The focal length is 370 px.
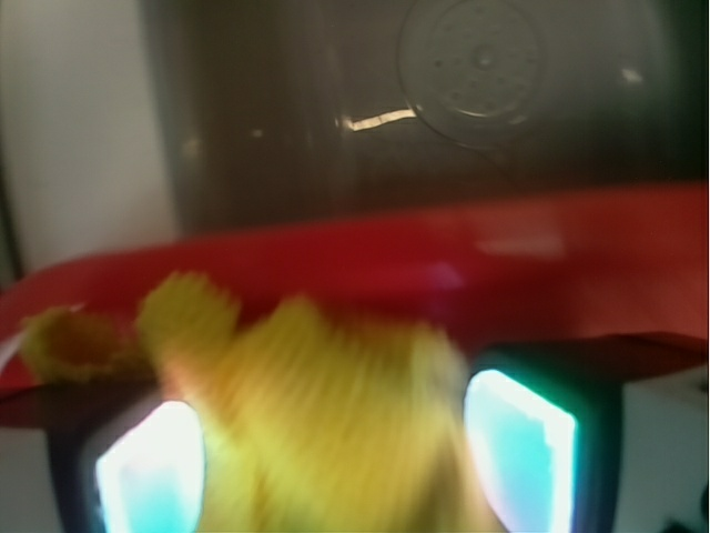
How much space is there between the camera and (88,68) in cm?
8.6
